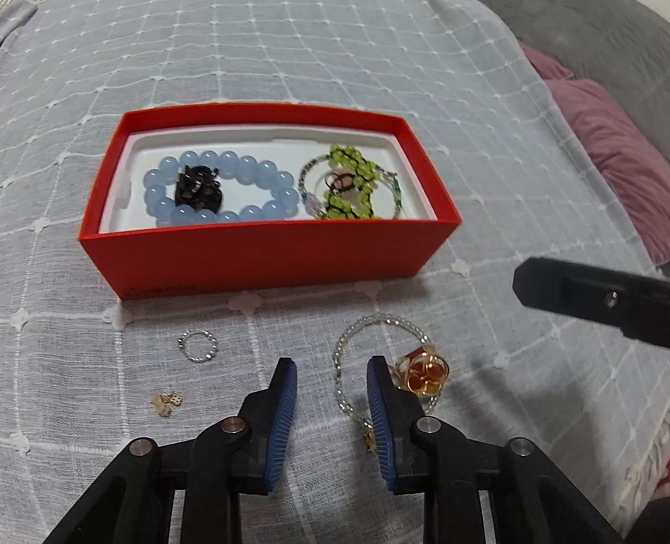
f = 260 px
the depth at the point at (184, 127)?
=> I'd estimate 15.0 cm.
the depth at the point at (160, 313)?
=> I'd estimate 14.1 cm.
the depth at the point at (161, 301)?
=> I'd estimate 14.4 cm.
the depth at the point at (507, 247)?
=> I'd estimate 23.4 cm.
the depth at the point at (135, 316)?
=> I'd estimate 13.5 cm.
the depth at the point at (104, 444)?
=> I'd estimate 9.7 cm.
